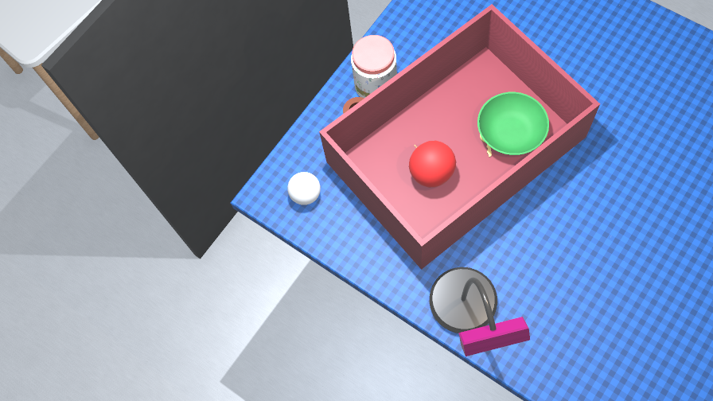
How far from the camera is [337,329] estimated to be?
224.7 centimetres

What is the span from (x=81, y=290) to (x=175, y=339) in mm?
326

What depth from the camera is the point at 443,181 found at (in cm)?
136.2

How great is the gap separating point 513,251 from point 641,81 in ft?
1.326

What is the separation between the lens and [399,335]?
2.229m

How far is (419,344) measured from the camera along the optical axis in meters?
2.216

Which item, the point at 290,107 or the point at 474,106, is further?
the point at 290,107

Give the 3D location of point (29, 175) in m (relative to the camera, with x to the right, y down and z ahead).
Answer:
(-1.009, -0.077, 2.497)

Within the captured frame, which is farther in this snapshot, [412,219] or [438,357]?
[438,357]

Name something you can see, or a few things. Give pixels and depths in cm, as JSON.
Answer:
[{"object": "jar", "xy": [372, 64], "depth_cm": 138.1}, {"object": "ball", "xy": [303, 188], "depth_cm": 136.6}, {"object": "bowl", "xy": [513, 123], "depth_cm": 143.5}]

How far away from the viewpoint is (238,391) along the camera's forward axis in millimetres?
2202

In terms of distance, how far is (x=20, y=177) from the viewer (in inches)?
98.31

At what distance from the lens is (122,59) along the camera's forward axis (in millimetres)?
1544

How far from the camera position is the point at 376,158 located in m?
1.434

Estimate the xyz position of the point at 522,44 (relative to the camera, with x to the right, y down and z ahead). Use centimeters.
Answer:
(28.4, -26.8, 138.4)

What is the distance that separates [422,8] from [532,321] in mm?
635

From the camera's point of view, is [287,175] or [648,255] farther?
[287,175]

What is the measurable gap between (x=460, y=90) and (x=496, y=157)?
0.147 meters
